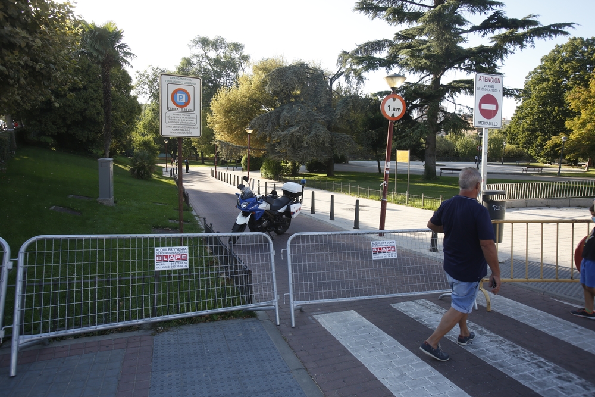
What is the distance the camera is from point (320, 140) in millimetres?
33094

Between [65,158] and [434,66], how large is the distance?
26.3 meters

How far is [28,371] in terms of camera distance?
3.66m

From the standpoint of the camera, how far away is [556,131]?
4969 centimetres

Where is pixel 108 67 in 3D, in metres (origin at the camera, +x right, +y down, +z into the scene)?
(-11.09, -7.69, 23.33)

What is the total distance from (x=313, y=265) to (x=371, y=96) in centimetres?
3352

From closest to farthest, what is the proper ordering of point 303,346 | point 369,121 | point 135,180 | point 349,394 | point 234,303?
point 349,394 → point 303,346 → point 234,303 → point 135,180 → point 369,121

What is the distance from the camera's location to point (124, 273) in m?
4.49

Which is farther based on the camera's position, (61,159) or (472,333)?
(61,159)

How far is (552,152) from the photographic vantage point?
2020 inches

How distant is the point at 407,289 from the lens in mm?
5918

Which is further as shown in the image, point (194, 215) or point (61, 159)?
point (61, 159)

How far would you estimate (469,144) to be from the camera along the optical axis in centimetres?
7825

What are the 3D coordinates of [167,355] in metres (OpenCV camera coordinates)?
(-1.32, 1.59, 4.02)

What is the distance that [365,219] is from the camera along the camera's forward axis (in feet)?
47.3

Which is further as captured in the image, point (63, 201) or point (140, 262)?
point (63, 201)

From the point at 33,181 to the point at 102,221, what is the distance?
21.4 feet

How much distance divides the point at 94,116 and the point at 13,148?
7541mm

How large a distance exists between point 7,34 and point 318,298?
6.89 meters

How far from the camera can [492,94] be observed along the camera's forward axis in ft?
23.4

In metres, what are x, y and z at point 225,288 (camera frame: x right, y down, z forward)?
(-0.91, 1.14, 5.00)

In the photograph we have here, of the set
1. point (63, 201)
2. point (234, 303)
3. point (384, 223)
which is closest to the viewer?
point (234, 303)

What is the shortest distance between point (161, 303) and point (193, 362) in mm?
1122
